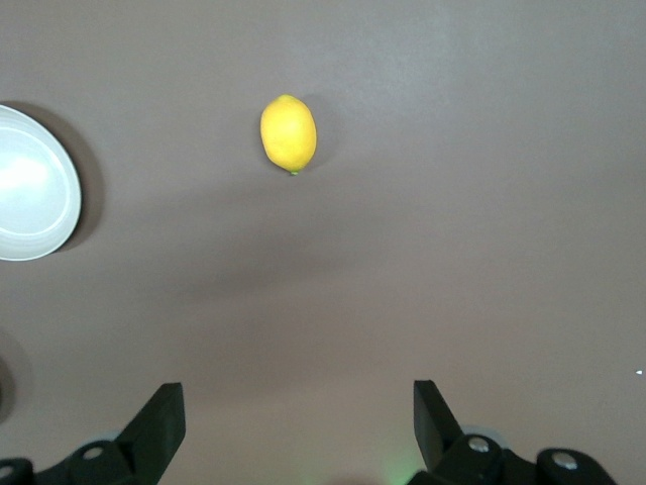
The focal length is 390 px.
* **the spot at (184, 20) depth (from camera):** 46 cm
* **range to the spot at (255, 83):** 48 cm
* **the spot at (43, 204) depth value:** 51 cm
